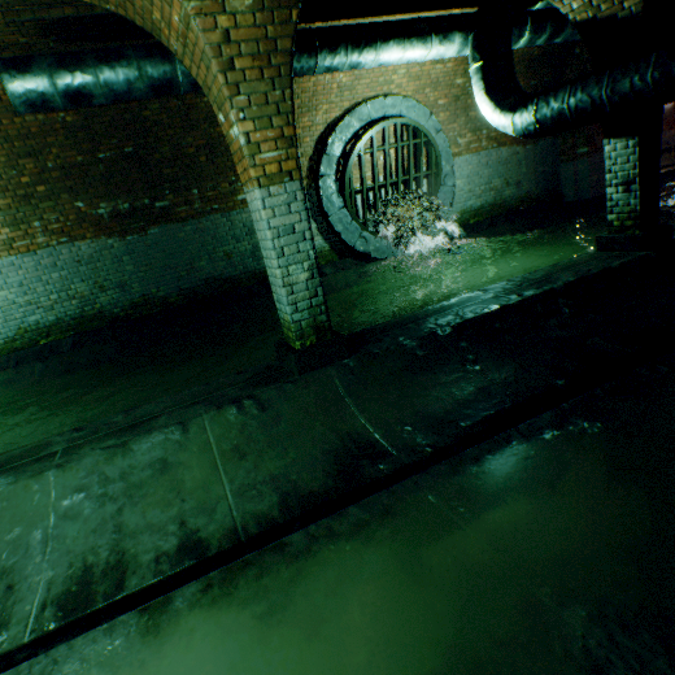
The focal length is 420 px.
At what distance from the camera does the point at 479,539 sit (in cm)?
251

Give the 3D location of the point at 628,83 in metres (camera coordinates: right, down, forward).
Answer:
(3.30, -2.90, 4.87)

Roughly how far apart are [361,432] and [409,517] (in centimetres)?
87

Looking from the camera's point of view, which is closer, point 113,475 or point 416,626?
point 416,626

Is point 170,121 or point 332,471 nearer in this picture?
point 332,471

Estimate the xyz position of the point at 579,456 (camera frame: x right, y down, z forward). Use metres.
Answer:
(1.66, 0.82, 3.02)

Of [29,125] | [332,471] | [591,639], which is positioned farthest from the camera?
[29,125]

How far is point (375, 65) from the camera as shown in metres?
6.49

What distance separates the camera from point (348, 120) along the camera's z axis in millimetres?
8448

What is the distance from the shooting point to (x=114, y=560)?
2.67 metres

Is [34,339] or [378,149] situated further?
[378,149]

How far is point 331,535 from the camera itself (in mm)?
2739

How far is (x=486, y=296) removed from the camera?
5335mm

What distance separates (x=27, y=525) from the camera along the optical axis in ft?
9.69

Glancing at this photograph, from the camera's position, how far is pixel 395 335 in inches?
183

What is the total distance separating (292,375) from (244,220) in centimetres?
536

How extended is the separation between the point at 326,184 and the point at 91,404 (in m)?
6.09

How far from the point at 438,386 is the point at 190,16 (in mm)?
3637

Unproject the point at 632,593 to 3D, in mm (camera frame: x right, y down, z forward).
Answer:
(1372, 1195, 2081)

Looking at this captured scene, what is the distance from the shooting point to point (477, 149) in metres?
10.4

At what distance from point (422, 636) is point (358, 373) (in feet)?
7.59

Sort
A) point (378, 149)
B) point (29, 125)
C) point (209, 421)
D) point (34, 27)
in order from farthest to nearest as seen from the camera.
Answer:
1. point (378, 149)
2. point (29, 125)
3. point (34, 27)
4. point (209, 421)

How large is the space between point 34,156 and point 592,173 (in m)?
12.7
